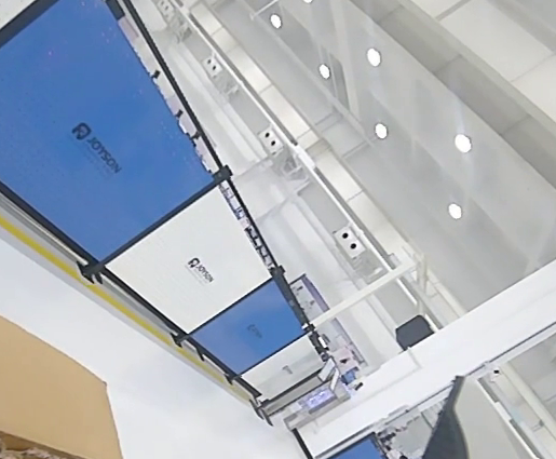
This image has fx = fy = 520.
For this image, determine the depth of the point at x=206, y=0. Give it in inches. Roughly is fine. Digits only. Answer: 436
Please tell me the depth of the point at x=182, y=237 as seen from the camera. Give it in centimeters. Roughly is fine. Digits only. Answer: 377
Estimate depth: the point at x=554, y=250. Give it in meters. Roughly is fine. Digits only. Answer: 8.92
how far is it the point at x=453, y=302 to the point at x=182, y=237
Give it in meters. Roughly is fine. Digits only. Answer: 6.86
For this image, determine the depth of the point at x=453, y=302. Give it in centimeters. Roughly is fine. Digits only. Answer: 940
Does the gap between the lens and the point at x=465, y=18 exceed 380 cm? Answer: yes
